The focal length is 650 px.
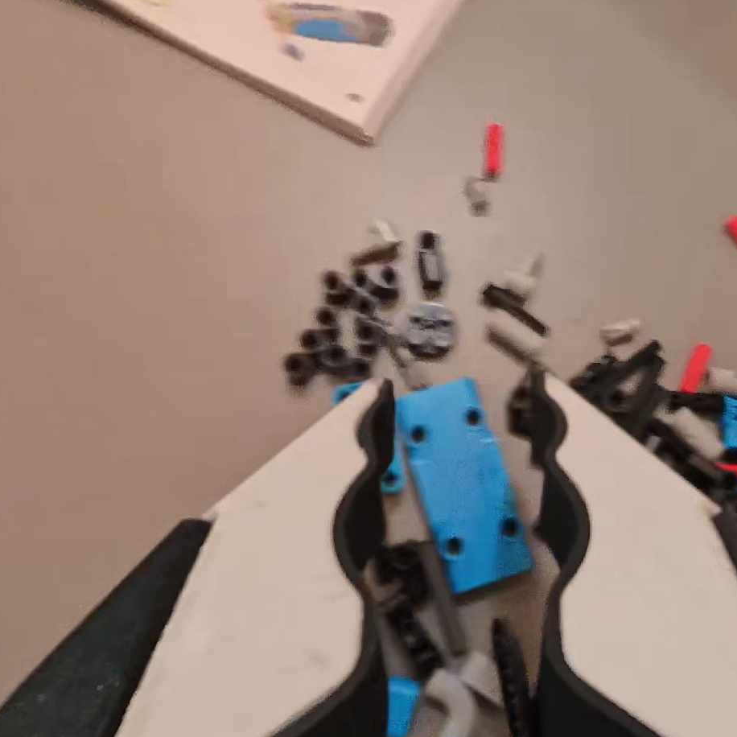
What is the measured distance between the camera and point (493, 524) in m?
0.168

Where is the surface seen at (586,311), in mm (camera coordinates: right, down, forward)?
(67, -16, 192)

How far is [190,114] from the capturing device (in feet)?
0.723

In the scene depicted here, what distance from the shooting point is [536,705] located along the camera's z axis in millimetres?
157

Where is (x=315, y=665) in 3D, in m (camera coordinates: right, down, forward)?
(-0.005, 0.034, 0.070)

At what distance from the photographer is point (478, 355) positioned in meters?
0.190

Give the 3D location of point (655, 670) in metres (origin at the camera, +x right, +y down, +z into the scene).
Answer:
(0.032, 0.033, 0.063)

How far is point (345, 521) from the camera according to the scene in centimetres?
9.4

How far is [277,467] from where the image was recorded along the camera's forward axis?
0.350ft

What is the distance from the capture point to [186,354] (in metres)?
0.197

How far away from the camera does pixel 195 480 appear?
0.608ft

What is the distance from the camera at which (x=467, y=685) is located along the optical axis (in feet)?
0.517
